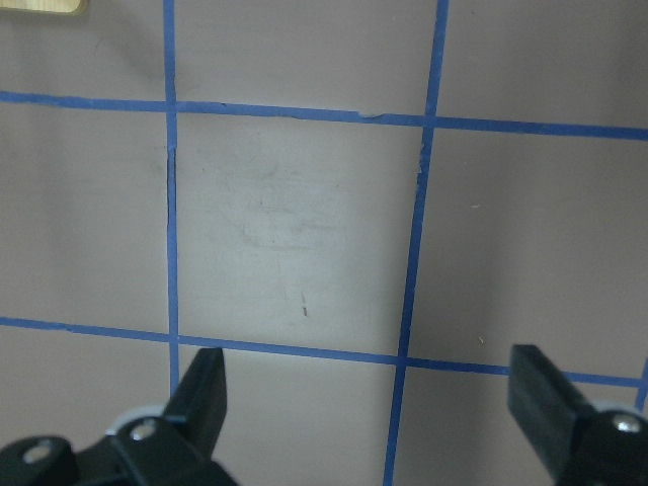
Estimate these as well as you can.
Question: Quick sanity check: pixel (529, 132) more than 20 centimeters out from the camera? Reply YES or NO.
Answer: YES.

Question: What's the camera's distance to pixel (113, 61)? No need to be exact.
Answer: About 44 centimeters.

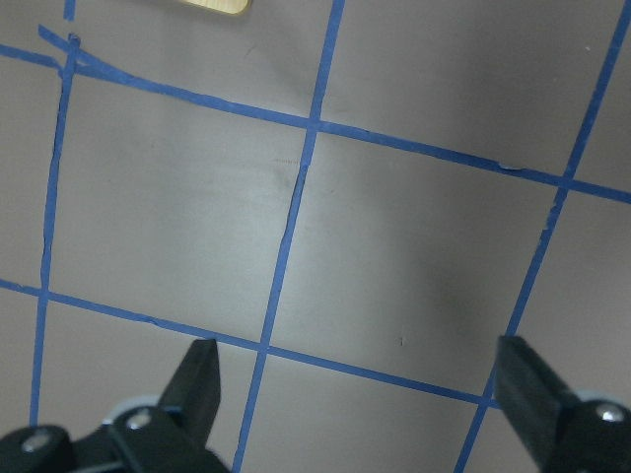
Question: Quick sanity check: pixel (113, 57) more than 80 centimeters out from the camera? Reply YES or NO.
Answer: NO.

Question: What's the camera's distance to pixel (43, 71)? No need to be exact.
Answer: About 43 centimeters.

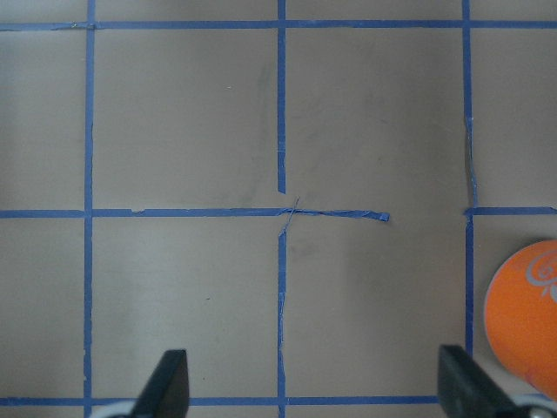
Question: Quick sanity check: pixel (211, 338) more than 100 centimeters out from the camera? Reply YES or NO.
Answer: NO.

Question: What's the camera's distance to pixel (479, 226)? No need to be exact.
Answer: About 51 centimeters.

